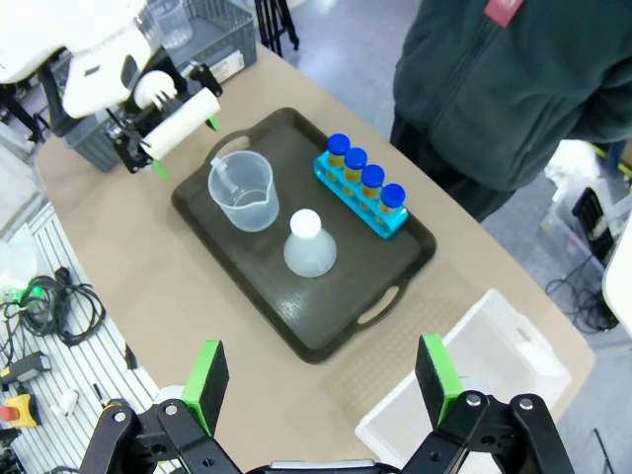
Please report the distance between the lens and the surface at [131, 211]. In centimetres, please.
Answer:
62.4 cm
Depth to the surface at [273, 425], please. In centimetres, please.
Answer:
50.4 cm
What's the camera depth reading for the tray located at [297, 331], in centimetres?
Answer:
54.6 cm
How far into the scene is the surface at [513, 179], counting from the camera, in centimetres?
Answer:
56.4 cm
How far is the tray located at [297, 331] located from the surface at [548, 302], in centimetres?
Answer:
44.6 cm
Where along the depth axis is the surface at [548, 302], counting from the camera, in centimetres?
Answer:
54.4 cm
For the surface at [357, 96] and the surface at [595, 193], which is farther from the camera?
Answer:
the surface at [357, 96]
